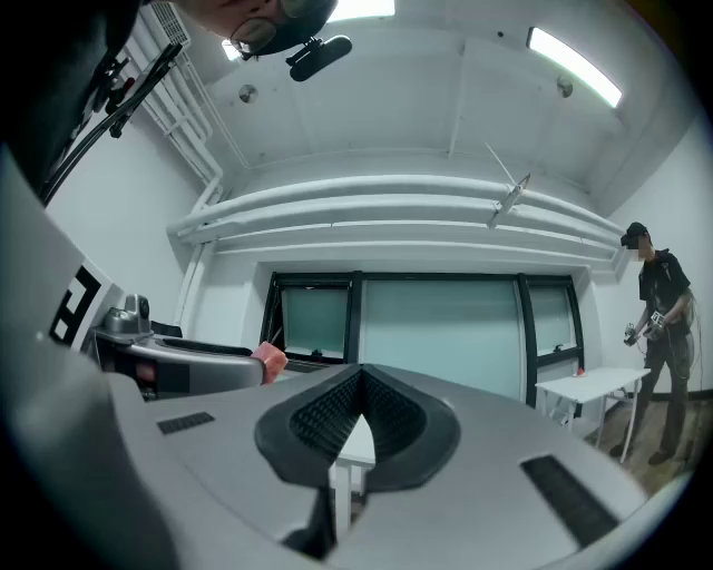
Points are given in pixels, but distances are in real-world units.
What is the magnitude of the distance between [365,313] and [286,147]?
84.60 inches

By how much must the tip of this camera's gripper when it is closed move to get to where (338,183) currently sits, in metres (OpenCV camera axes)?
(-0.117, -0.650, 0.792)

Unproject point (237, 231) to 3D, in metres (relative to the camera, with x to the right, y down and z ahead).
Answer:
(-1.077, -0.477, 1.271)

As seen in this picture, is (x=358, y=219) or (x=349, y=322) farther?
(x=349, y=322)

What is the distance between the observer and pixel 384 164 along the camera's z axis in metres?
1.56

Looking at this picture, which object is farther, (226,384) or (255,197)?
(255,197)

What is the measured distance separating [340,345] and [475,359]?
1261 millimetres

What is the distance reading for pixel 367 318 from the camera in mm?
1494

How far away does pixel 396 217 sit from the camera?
110.4 centimetres

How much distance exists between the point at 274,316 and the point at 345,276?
2.850 feet

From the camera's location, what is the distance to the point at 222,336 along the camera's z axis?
1.26m

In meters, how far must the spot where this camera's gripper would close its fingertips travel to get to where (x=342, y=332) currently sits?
1.57

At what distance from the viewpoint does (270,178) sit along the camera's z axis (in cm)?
176.3

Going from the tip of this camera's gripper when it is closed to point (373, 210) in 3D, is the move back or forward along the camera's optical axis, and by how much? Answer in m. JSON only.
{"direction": "forward", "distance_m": 0.963}

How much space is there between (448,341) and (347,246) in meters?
1.19

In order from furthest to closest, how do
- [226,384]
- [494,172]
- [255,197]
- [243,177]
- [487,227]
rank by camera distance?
[243,177] → [494,172] → [487,227] → [255,197] → [226,384]

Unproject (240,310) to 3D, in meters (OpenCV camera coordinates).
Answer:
(-1.070, 0.228, 1.322)

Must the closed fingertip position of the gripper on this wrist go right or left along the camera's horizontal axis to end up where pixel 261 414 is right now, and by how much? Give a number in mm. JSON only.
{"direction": "left", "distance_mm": 29}

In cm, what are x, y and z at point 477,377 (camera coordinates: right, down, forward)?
(103.0, 81.6, 118.3)

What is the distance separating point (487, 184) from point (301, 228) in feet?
4.53

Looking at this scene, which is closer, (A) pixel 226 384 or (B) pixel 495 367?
(A) pixel 226 384

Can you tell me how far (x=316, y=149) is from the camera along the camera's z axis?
5.461 feet

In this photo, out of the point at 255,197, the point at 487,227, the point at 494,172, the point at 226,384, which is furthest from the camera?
the point at 494,172

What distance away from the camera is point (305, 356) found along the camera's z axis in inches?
64.15

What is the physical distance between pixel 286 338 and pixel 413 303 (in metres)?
1.38

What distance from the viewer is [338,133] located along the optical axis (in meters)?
1.49

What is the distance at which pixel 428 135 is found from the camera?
4.566 feet
